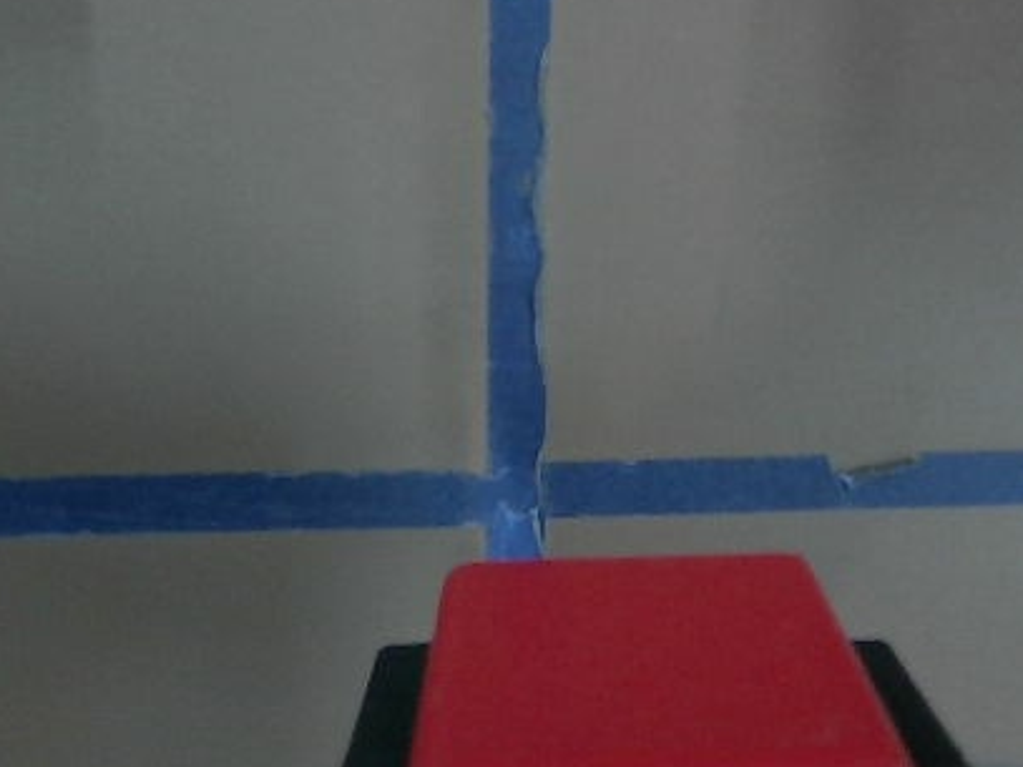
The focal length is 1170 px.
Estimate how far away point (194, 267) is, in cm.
18.7
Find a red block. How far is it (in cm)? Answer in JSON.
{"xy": [669, 722], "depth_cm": 11.8}
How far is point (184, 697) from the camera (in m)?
0.196
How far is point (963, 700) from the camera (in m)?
0.211
